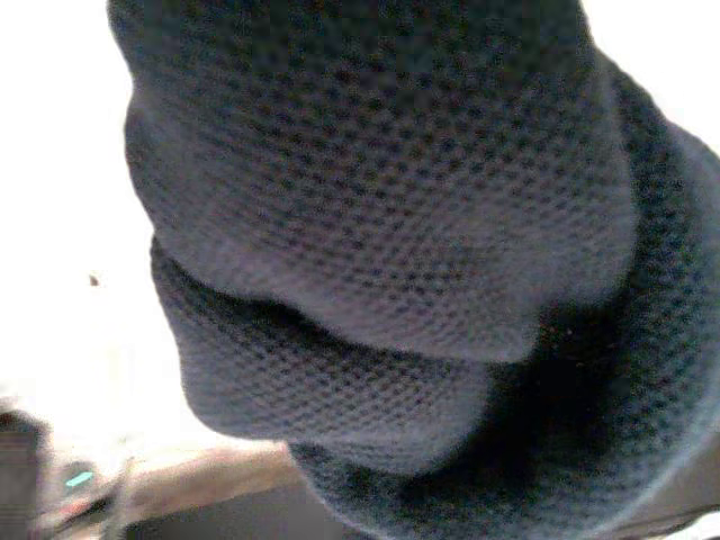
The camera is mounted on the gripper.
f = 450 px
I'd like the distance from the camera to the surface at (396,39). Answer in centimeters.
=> 6cm
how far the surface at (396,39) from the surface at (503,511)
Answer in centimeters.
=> 6cm
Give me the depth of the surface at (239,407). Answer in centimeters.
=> 6cm
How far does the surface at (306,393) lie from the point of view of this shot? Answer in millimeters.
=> 57mm
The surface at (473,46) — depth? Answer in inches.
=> 2in
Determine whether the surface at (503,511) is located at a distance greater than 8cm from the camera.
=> no
